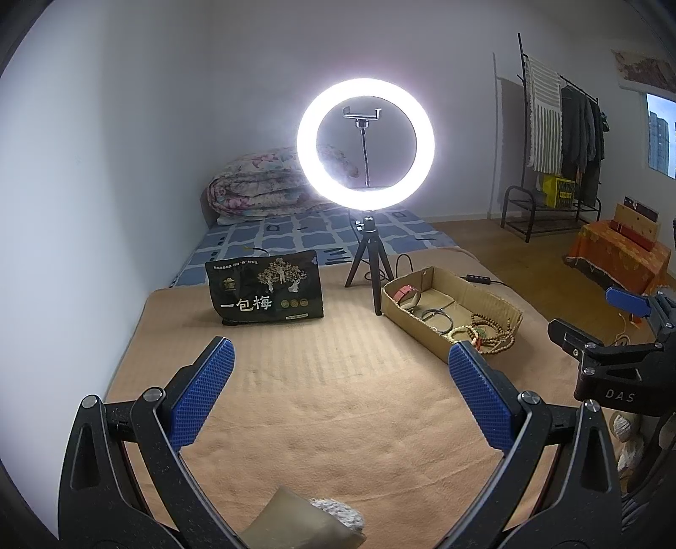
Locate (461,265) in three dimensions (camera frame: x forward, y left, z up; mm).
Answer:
(719, -366, 3)

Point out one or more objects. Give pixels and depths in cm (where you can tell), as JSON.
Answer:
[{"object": "black bag", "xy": [266, 292], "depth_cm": 51.9}, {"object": "ring light", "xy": [366, 143]}]

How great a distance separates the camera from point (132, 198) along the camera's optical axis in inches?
21.17

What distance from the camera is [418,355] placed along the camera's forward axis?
43.4 centimetres

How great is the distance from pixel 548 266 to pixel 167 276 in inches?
79.64

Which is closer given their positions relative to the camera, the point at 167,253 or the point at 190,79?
the point at 167,253

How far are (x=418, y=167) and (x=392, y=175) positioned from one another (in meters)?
0.053

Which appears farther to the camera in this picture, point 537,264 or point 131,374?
point 537,264

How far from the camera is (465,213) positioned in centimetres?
204.1

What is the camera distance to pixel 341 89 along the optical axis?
0.383 meters

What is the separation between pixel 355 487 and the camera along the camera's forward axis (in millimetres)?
237

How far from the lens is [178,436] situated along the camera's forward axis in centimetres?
6.0

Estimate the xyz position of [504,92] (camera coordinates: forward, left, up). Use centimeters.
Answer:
(155.6, -145.7, 153.2)

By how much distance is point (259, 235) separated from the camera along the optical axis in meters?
1.044

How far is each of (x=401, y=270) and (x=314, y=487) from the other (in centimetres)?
57.5

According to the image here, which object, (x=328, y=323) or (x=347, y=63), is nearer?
(x=328, y=323)

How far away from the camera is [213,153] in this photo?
1314mm

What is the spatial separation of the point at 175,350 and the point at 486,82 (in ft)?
8.424
